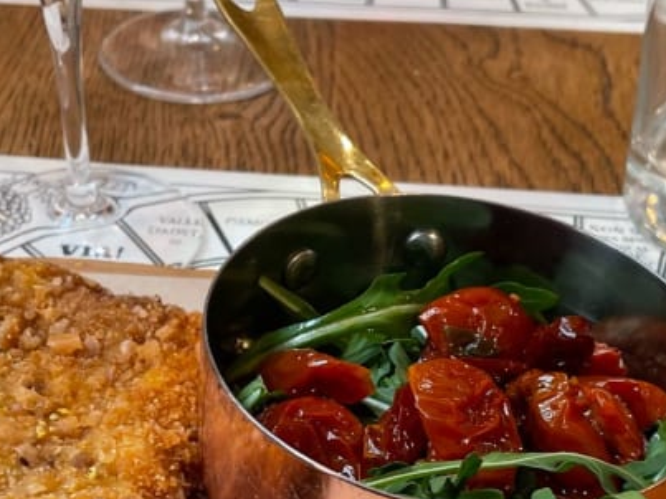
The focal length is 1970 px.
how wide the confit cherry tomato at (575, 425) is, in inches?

1.0 in

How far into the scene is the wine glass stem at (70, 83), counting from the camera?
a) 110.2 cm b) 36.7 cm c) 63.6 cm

c

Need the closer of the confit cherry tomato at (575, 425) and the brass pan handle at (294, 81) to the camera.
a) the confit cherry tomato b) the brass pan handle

a

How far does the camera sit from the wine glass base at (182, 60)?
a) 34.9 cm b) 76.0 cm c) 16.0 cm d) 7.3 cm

b

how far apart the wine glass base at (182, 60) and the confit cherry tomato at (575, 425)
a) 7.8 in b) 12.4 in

b

